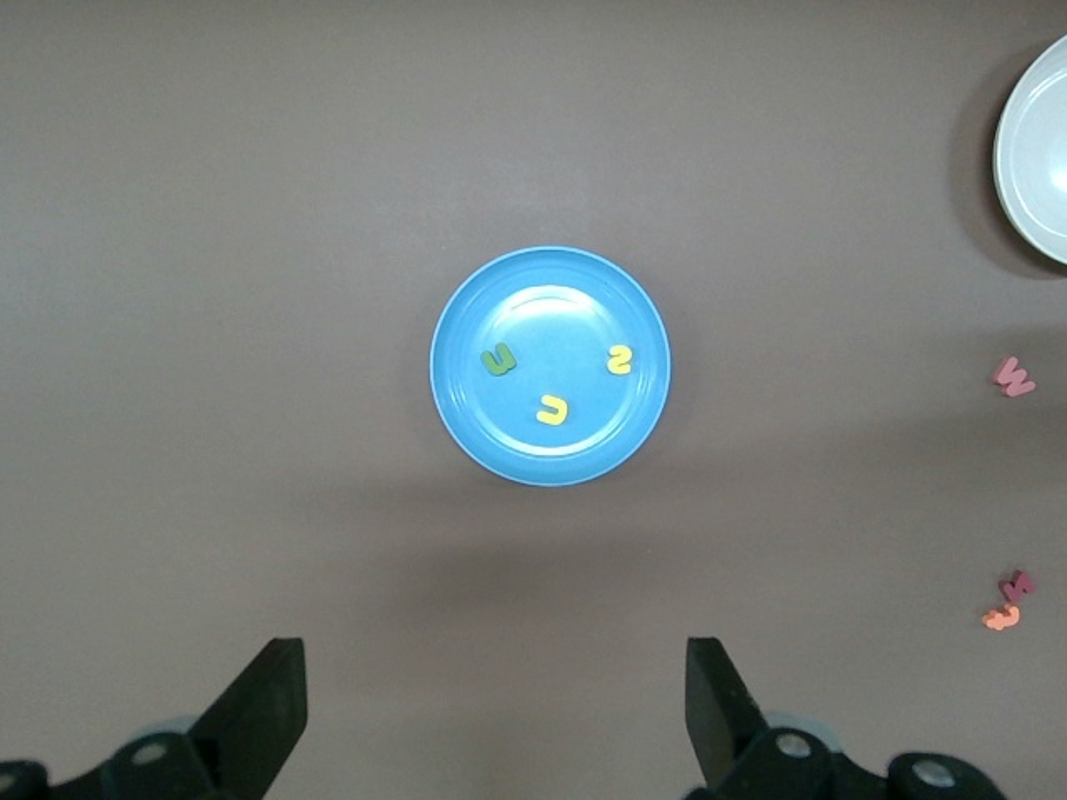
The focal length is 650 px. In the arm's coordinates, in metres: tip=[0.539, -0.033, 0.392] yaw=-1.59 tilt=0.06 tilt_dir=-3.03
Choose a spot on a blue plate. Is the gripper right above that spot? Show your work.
Blue plate: at (500, 439)
Spot straight below the gripper: (523, 413)
Gap right in the image ~ -0.020 m
Gap up in the image ~ -0.021 m
Image right, in the arm's axes = (cos(yaw), sin(yaw)) = (cos(-1.59), sin(-1.59)) = (-0.019, -1.000)
Image up, in the arm's axes = (-sin(yaw), cos(yaw)) = (1.000, -0.019)
Move = gap right * image right + gap up * image up = -0.020 * (-0.019, -1.000) + (-0.021) * (1.000, -0.019) = (-0.021, 0.020) m
Target = tip + move = (0.539, -0.033) + (-0.021, 0.020) = (0.518, -0.013) m
Distance to move = sqrt((-0.021)**2 + 0.020**2) = 0.029 m
Lined up (within 0.02 m)? 0.029 >= 0.02, so no
